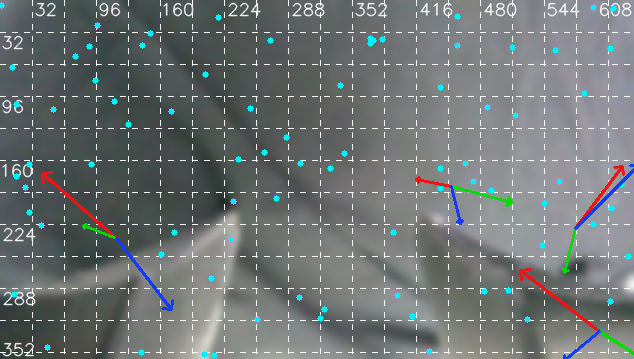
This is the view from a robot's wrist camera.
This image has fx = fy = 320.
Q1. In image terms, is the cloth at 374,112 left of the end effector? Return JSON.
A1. {"result": false}

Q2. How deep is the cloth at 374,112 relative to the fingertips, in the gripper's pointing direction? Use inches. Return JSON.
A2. {"result_in": 1.9}

